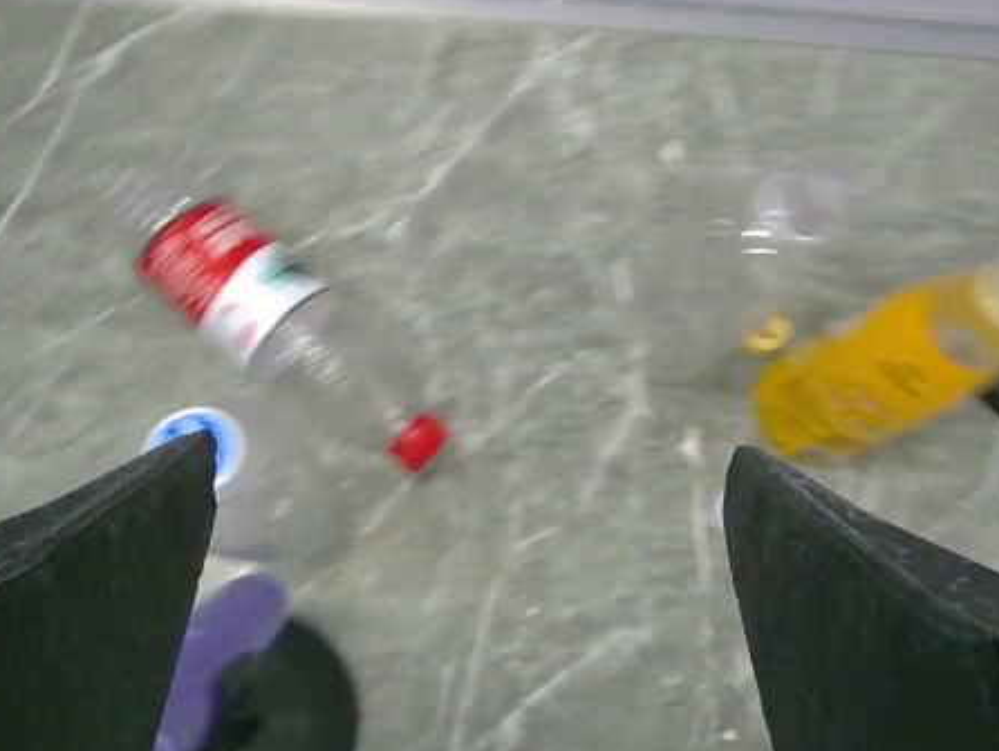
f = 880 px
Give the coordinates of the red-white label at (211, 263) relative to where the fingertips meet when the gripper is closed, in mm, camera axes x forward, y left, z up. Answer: (310, 148, 65)
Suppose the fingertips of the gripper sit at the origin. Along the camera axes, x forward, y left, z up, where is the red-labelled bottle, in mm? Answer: (308, 105, 32)
